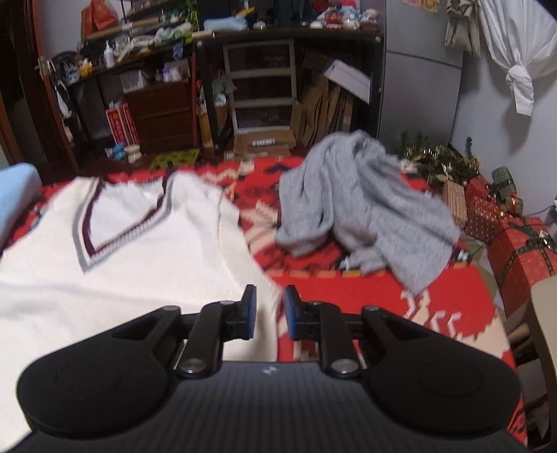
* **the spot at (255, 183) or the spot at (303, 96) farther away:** the spot at (303, 96)
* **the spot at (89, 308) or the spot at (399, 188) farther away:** the spot at (399, 188)
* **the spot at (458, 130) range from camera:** 120.9 cm
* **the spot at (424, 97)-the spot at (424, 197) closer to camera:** the spot at (424, 197)
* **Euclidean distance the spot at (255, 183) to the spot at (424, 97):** 133.9 cm
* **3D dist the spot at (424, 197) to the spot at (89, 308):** 35.8 cm
